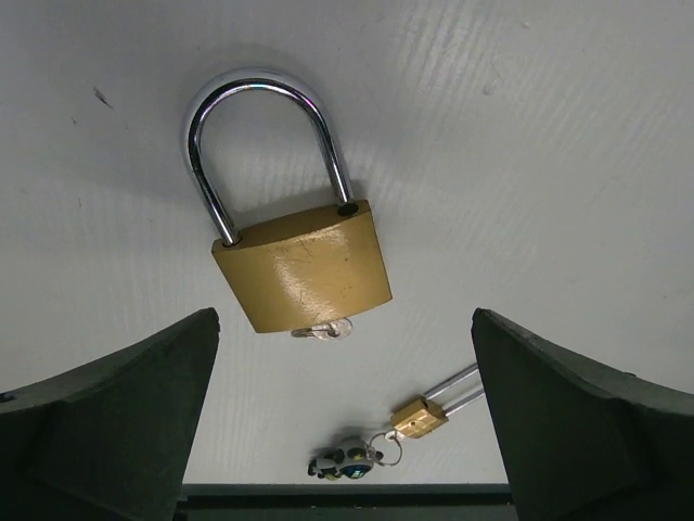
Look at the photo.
Could you tell me the width of the brass padlock at <307, 268>? Use cm. A rough figure will do. Spell it out. five centimetres
Please report the distance between the lens and the brass padlock at <307, 268>. Use cm. A rough figure will do. Spell it out. seventeen centimetres
Along the viewing direction, how far away is the shackle at <240, 80>? Use cm. A rough figure will do. Spell it out. fourteen centimetres
How long is the brass padlock at <307, 268> at its longest point? Use cm. A rough figure will do. Spell it out. eleven centimetres
